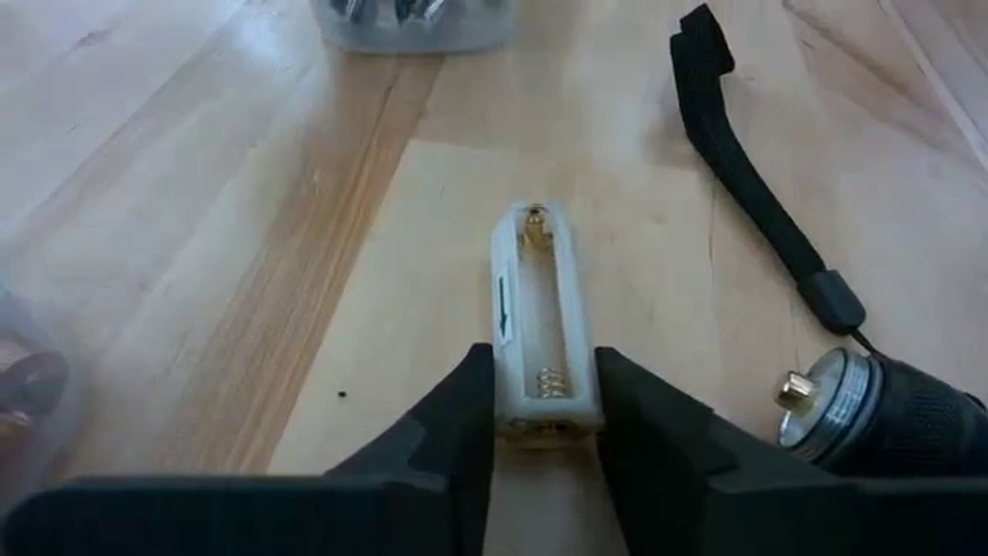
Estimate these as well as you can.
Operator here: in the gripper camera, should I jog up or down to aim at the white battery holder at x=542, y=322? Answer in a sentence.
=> Camera frame says up.
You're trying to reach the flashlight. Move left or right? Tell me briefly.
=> Easy: right.
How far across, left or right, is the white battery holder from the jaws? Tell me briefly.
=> 0.1 cm to the left, approximately.
